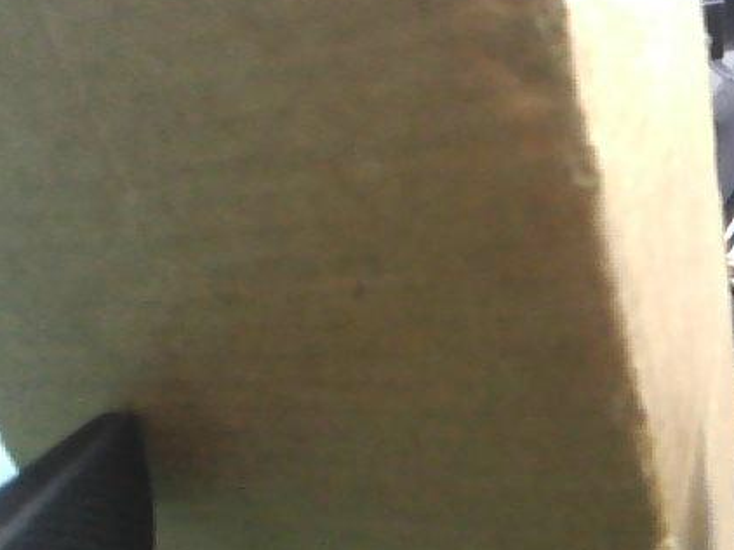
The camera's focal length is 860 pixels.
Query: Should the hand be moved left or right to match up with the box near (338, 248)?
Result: left
